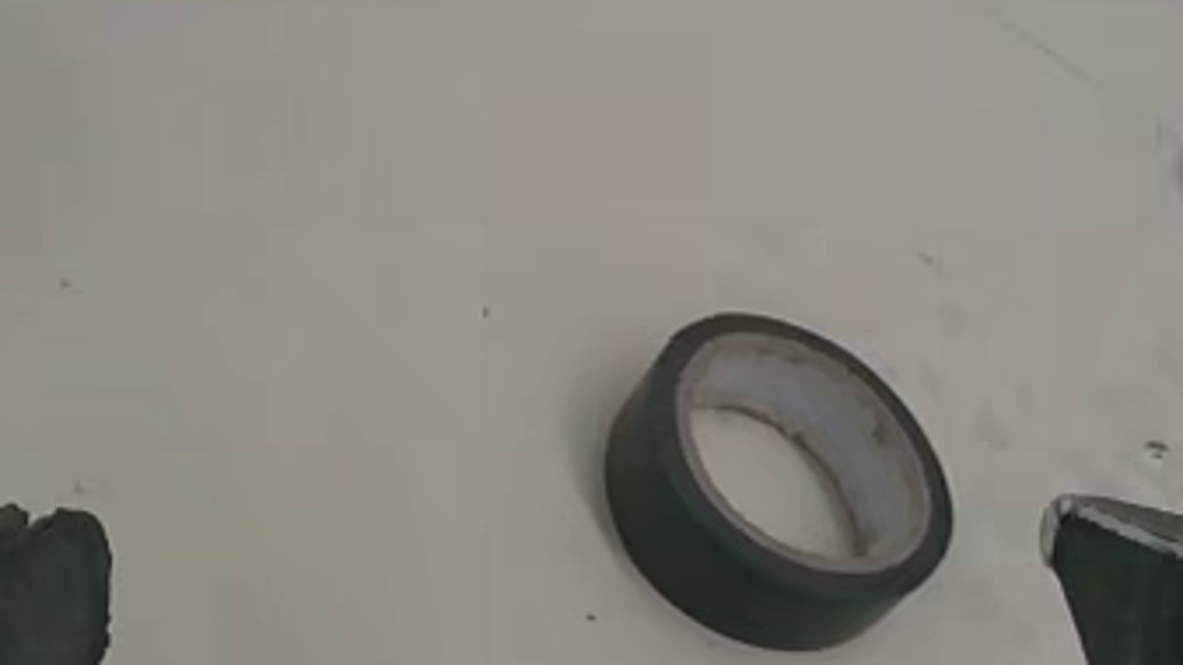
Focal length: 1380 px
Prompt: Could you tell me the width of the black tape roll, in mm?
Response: 46

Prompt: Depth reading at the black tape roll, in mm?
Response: 181

